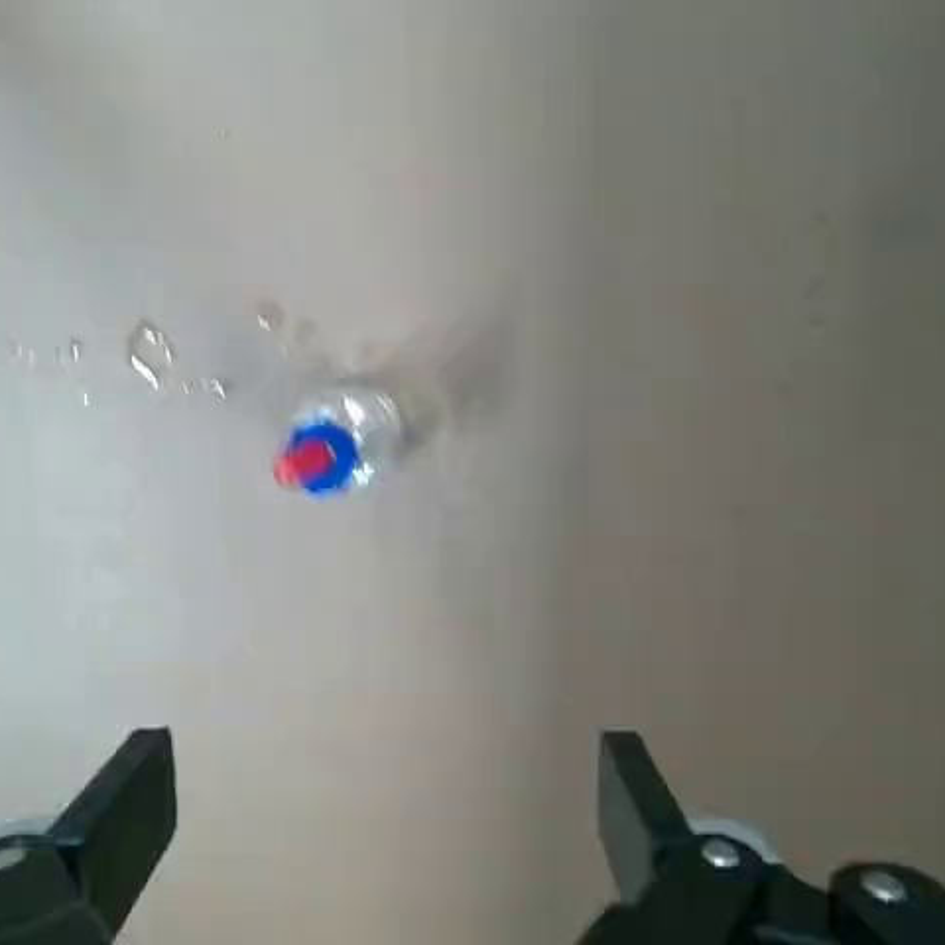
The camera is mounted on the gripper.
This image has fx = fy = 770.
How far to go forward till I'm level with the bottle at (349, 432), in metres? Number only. 0.227
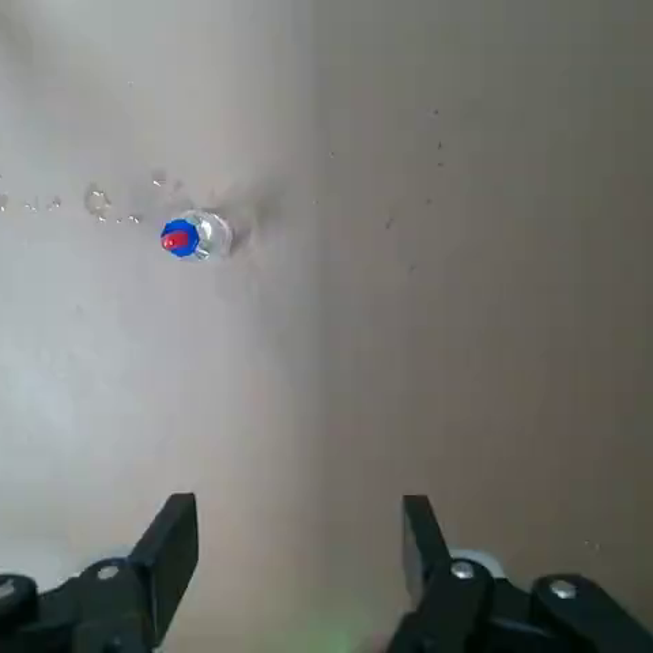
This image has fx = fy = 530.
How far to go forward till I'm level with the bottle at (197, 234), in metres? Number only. 0.370
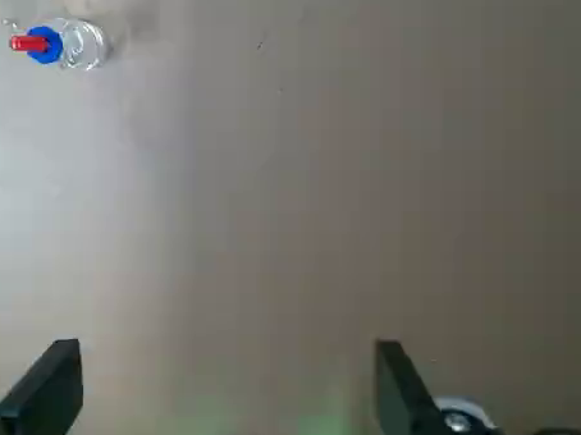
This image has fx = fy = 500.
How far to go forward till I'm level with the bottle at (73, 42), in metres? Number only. 0.370
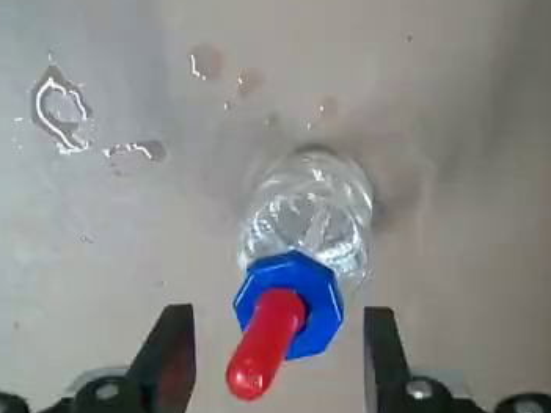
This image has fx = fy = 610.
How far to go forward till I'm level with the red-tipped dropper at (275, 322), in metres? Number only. 0.022
